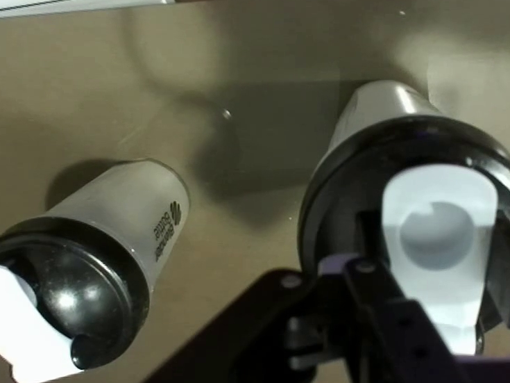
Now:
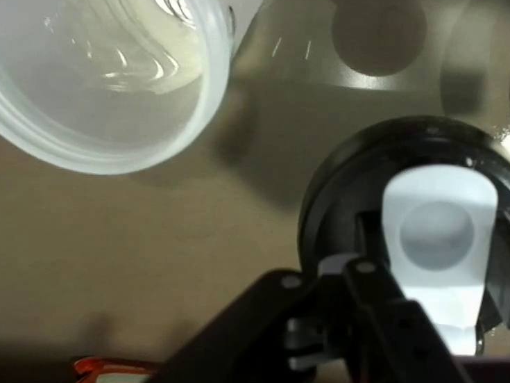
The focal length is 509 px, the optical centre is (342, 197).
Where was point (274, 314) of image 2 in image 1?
on the gripper
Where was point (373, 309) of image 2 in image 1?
on the gripper
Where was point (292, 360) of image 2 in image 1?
on the gripper
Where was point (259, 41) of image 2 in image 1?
hidden
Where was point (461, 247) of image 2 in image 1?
moved
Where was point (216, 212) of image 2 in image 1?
hidden
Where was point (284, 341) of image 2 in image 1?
on the gripper
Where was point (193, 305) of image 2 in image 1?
out of view
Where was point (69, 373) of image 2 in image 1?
out of view
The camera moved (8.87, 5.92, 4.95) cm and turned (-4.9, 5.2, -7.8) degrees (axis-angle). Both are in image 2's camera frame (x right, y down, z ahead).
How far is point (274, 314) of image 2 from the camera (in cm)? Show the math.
Same point in image 1: it moves with the camera, so can't triangulate
Estimated depth: about 10.7 cm
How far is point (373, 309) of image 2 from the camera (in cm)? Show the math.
Same point in image 1: it moves with the camera, so can't triangulate
Estimated depth: about 10.1 cm
